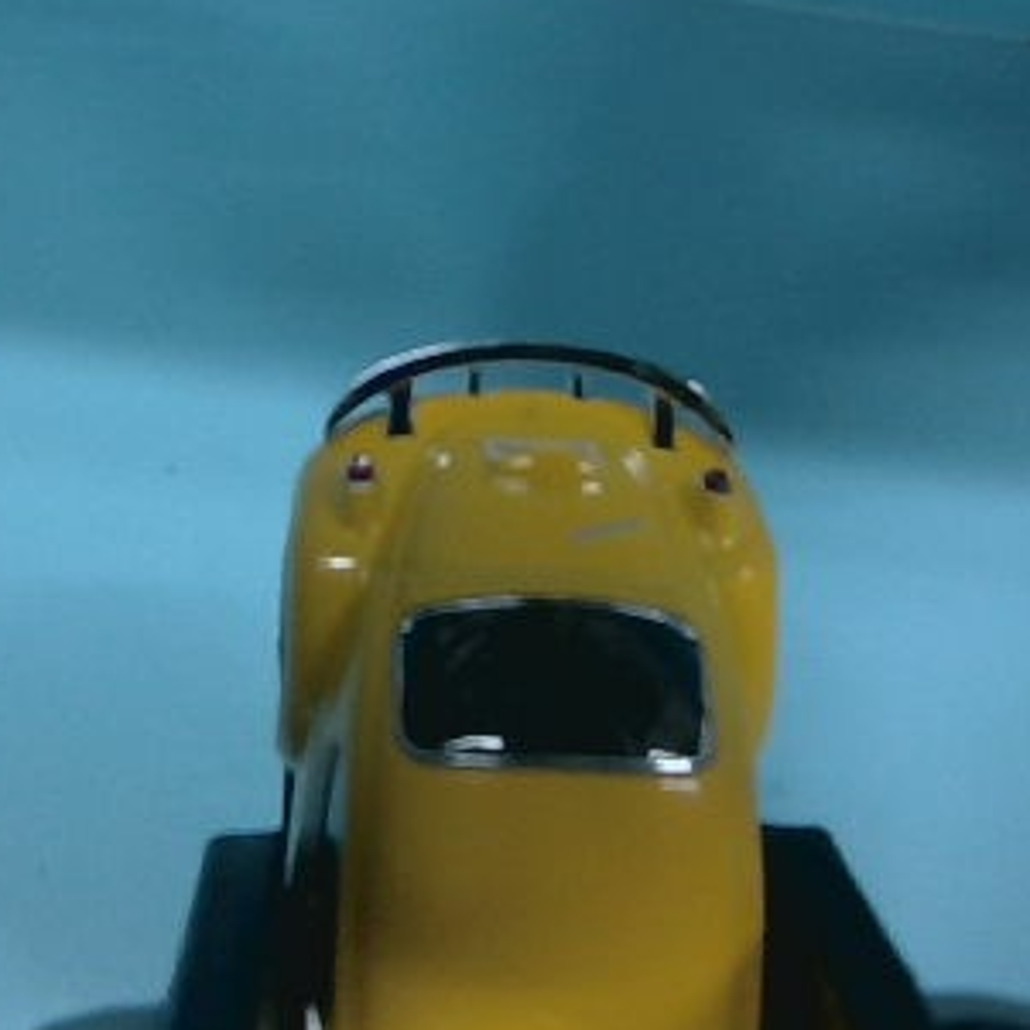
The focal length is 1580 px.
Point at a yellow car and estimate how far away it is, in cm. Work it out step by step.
Position in the image: (532, 583)
Opposite edges: (283, 752), (755, 774)
Size in the image = √((755 - 283)² + (774 - 752)²) = 473 px
Actual size ≈ 4.5 cm
Distance = focal length · actual size / size in the image = 1580 · 4.5 / 473 = 15.0 cm
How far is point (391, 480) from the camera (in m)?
0.15
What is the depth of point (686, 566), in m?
0.14
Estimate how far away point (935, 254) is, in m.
0.20
